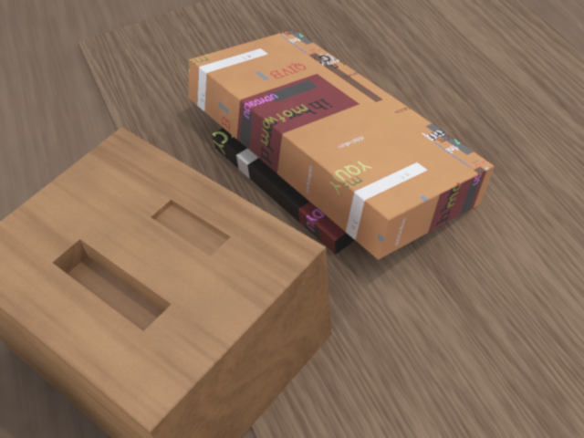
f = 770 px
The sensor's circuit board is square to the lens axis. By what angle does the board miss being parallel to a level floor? 40 degrees.
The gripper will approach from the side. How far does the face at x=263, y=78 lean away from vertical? 76 degrees.
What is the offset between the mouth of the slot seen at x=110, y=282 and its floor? 1.2cm.
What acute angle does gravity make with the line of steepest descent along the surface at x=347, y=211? 14 degrees.
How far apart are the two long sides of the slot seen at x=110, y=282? 1.5cm.
